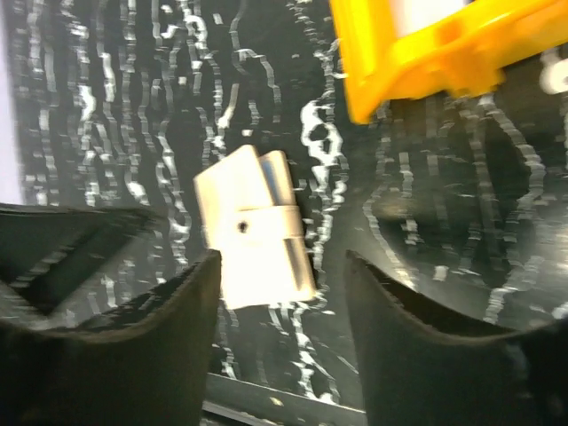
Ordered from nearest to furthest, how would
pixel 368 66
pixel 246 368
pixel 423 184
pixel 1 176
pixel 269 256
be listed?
pixel 368 66 → pixel 423 184 → pixel 269 256 → pixel 246 368 → pixel 1 176

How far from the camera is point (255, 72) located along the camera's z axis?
0.825 feet

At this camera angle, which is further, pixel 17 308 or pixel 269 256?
pixel 269 256

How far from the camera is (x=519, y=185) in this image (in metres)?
0.16

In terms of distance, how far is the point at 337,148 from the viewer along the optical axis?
0.713 ft

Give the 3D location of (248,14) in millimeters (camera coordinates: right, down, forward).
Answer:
(-28, -147, 251)

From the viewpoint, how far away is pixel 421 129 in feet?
0.61

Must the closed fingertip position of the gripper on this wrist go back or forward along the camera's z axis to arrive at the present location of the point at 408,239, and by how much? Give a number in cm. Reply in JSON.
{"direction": "forward", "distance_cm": 4.7}

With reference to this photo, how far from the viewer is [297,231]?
8.97 inches

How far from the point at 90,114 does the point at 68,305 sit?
0.30 meters

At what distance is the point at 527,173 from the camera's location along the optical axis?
0.529ft

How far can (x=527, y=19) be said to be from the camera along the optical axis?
110 millimetres

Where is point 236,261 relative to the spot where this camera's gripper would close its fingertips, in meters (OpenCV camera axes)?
(-0.035, 0.013, 0.102)

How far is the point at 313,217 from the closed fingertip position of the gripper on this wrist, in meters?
0.09

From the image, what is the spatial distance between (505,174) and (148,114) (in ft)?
0.98

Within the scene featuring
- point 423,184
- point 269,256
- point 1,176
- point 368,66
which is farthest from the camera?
point 1,176

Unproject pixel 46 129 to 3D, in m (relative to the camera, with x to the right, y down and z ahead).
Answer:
(-0.329, -0.120, 0.470)

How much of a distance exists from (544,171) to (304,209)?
0.435 feet

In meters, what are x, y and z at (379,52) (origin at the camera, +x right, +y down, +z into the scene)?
(0.041, -0.074, 0.156)

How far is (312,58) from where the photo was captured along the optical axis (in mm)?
223

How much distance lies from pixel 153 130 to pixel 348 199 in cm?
21.1

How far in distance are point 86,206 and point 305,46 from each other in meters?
0.34

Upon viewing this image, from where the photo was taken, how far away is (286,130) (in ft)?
0.79

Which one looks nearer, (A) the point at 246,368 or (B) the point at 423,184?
(B) the point at 423,184

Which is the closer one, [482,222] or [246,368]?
[482,222]

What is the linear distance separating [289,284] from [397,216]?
0.258 feet

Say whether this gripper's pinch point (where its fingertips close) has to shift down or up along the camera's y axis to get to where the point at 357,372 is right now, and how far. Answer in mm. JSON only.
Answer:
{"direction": "down", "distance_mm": 80}
